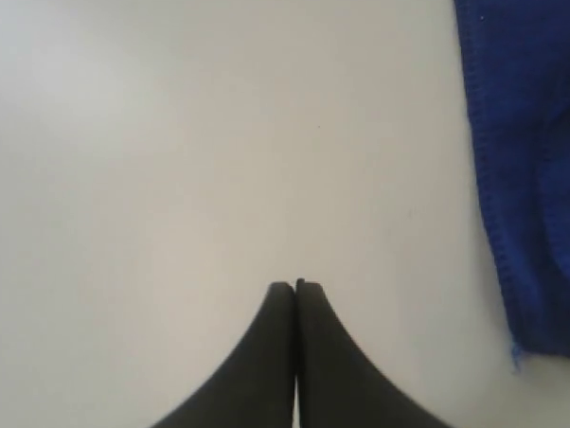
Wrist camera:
Estimate how far from the lens the point at (x=300, y=327) is. (Unit: centimeters) Roughly is fine. Digits only.
Answer:
9
Estimate how far from the lens the point at (x=306, y=323) is. (Unit: centimeters) Roughly is fine. Digits only.
Answer:
9
Estimate how far from the lens the point at (x=120, y=329) is. (Unit: centimeters) Roughly is fine. Digits only.
Answer:
24
Estimate how far from the lens the point at (x=423, y=205) is. (Unit: centimeters) Roughly is fine. Digits only.
Answer:
23
Estimate how far from the lens the point at (x=521, y=393) is. (Unit: centimeters) Roughly is fine. Digits only.
Answer:
21
